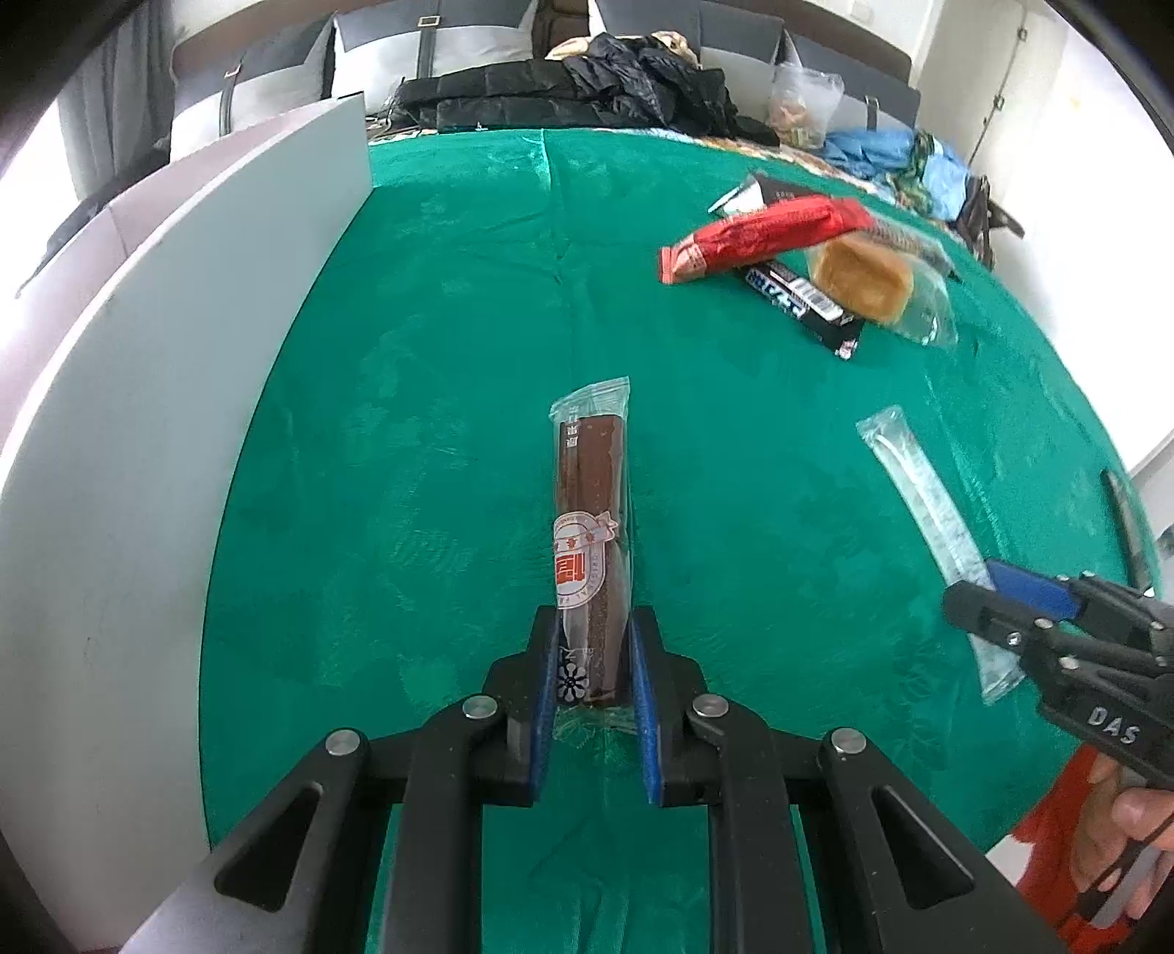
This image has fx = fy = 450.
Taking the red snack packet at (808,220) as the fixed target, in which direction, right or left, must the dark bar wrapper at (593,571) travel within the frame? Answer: right
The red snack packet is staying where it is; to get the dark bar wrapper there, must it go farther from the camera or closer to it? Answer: farther
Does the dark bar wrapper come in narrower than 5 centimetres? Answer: yes
